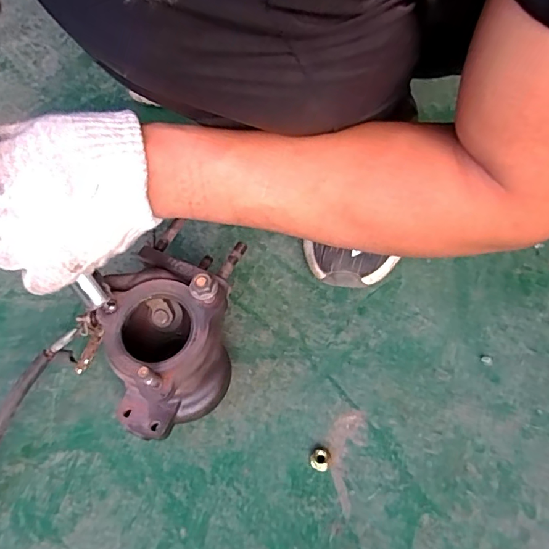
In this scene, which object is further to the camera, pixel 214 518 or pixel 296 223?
pixel 214 518

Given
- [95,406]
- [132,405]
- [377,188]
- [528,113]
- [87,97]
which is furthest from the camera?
[87,97]

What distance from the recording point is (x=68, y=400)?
0.423 metres

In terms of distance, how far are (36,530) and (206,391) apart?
0.538ft

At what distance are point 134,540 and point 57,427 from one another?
0.118 metres

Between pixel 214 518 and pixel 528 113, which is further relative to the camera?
pixel 214 518

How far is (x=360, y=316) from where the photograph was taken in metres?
0.466

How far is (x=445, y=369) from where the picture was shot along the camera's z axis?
43.3 centimetres

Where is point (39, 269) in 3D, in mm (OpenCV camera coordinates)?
(-157, -4, 316)

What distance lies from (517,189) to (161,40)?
0.191 meters

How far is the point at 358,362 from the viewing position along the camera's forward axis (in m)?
0.439

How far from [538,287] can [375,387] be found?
0.206 metres

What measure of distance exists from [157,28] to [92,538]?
360 millimetres

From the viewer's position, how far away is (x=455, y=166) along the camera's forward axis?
0.894ft

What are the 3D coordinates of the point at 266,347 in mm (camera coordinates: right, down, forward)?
(-8, 69, 450)

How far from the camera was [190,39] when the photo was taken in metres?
0.174

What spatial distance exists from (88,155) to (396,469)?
0.329m

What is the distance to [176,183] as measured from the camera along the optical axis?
30.9 cm

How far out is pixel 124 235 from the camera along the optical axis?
0.330 m

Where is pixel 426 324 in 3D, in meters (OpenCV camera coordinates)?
(0.148, 0.049, 0.461)

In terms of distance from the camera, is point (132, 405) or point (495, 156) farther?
point (132, 405)

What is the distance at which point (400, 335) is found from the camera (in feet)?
1.489

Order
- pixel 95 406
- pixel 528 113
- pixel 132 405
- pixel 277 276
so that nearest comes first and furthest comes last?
pixel 528 113 → pixel 132 405 → pixel 95 406 → pixel 277 276
